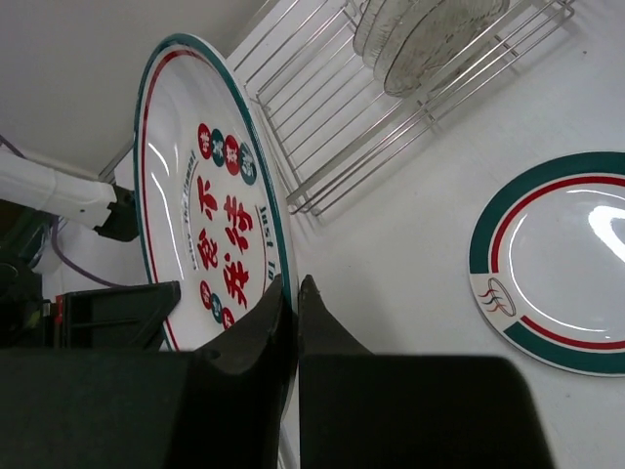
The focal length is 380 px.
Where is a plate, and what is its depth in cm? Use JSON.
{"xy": [548, 253], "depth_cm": 36.1}
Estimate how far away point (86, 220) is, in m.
0.574
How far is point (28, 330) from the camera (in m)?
0.305
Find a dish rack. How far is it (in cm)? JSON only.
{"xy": [335, 129], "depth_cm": 56.8}
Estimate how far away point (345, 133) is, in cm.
55.6
